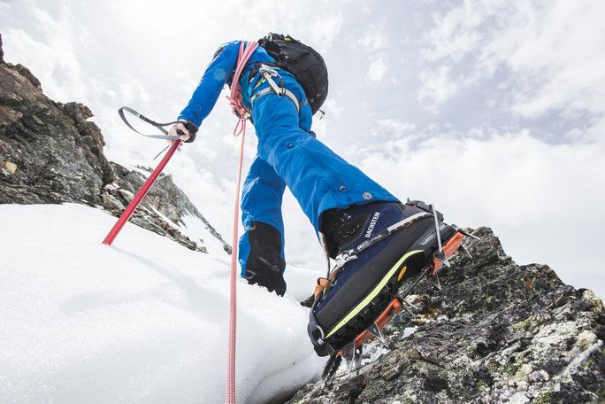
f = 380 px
The black backpack near <300, 66> or the spot at pixel <347, 217>: which one is nearer the camera? the spot at pixel <347, 217>
Which is nearest the camera out of the spot at pixel <371, 219> and the jacket sleeve? the spot at pixel <371, 219>
How far is the spot at pixel <335, 326> from me, looking through this camera? 96.6 cm
In three-dimensional space, how far apart are the black backpack near <300, 66> and the jacket sleeve near <211, 83>? 40.7 cm
Please tell me the depth of the spot at pixel <342, 206> as seen from the camera. 108.3 cm
So how far is the spot at pixel <347, 217> from the spot at pixel <342, 206>? 3.7 cm
Please determine how far apart the spot at pixel <335, 326> and the spot at pixel <371, 219> are. 30.7 cm
